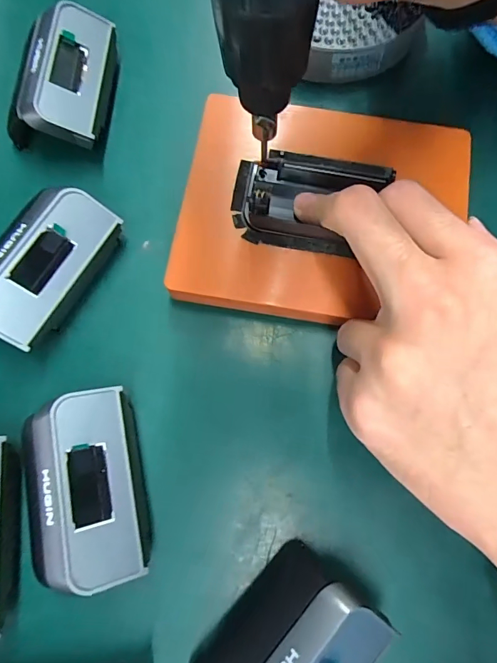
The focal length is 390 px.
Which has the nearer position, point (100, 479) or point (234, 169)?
point (100, 479)

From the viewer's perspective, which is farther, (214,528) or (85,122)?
(85,122)

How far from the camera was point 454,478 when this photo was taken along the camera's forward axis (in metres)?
0.12

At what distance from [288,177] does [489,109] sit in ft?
0.46

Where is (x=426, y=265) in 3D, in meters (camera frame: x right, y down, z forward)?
(0.060, -0.022, 0.131)

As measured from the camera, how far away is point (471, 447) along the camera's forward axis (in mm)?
121

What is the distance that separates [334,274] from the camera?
0.18 metres

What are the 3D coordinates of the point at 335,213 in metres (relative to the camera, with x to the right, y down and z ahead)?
(0.033, -0.044, 0.148)

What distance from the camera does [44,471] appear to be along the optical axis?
155 mm

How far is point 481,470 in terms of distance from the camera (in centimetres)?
12.1

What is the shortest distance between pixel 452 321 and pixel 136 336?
0.464ft

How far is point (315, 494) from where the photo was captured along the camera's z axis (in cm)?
17.9

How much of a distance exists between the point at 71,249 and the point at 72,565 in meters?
0.13

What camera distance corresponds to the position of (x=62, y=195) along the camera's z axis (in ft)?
0.60

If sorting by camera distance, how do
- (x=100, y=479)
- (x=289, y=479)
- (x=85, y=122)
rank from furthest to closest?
(x=85, y=122) → (x=289, y=479) → (x=100, y=479)

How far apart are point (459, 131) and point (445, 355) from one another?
5.65 inches

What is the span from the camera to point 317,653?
0.455 feet

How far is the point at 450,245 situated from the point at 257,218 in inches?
3.56

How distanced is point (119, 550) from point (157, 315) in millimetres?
104

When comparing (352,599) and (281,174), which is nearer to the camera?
(352,599)

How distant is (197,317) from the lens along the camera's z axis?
0.666ft

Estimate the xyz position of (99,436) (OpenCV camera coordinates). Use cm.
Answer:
(-6.2, 4.3, 16.5)

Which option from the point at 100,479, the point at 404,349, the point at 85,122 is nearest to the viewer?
the point at 404,349
